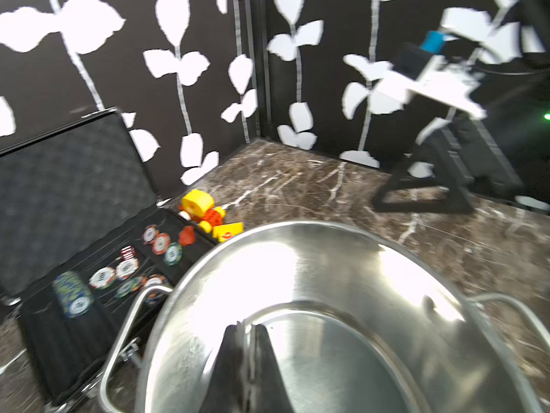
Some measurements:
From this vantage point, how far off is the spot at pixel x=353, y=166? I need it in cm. Its depth is about 67.2 centimetres.
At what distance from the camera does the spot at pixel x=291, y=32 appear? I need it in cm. It's roughly 66.8 centimetres from the lens.
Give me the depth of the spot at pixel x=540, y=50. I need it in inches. About 7.5 inches.
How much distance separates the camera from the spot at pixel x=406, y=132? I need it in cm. Estimated at 65.6 centimetres.
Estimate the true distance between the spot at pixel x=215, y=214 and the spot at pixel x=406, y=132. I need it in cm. Approximately 50.7 centimetres.
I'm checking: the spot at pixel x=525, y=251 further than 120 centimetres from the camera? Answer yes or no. No.
